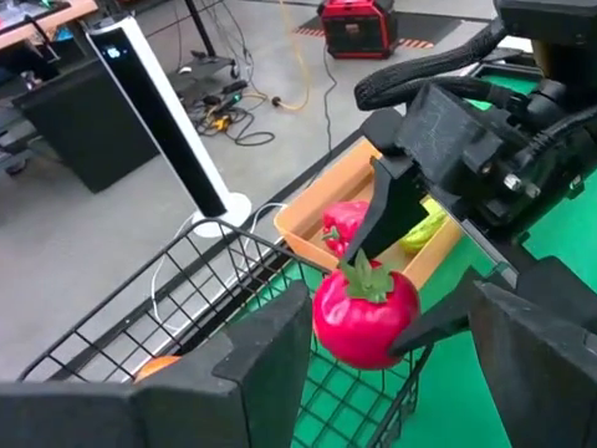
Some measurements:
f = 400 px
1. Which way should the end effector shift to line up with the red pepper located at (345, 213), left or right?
left
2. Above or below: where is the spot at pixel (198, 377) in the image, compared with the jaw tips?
below
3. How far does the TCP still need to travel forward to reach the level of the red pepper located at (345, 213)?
around 35.3 cm
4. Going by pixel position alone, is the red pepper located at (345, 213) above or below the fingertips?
above
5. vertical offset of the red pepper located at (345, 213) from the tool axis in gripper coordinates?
down 9.0 cm
